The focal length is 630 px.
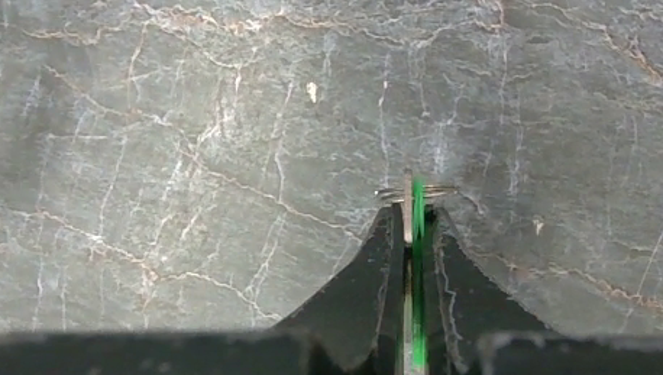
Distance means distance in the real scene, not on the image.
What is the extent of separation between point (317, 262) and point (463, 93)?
0.207 feet

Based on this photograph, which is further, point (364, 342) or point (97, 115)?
point (97, 115)

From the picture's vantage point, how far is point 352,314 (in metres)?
0.085

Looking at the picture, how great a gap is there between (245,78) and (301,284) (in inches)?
2.37

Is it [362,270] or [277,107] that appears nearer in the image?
[362,270]

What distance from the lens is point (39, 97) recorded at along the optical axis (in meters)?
0.192

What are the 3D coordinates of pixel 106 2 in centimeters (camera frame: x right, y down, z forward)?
(-6.3, -5.2, 18.4)

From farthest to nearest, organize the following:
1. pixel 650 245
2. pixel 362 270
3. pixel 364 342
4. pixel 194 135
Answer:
1. pixel 194 135
2. pixel 650 245
3. pixel 362 270
4. pixel 364 342

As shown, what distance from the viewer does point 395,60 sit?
0.556ft

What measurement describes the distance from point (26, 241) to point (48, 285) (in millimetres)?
15

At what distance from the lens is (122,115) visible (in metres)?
0.187

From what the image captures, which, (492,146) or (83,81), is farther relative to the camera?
(83,81)

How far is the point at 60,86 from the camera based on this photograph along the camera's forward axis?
190 millimetres

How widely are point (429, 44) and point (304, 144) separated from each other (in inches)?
1.75

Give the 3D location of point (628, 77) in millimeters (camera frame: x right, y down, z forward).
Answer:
(80, -29, 158)

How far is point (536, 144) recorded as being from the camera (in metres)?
0.165

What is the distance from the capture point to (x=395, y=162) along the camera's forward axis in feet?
0.569

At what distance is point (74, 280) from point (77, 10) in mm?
78

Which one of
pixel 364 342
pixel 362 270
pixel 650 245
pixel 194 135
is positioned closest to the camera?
pixel 364 342

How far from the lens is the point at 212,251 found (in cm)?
18.8

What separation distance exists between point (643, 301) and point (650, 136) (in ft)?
0.151

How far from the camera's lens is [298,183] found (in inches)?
7.08

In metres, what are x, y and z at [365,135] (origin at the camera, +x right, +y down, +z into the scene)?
(0.010, -0.015, 0.174)
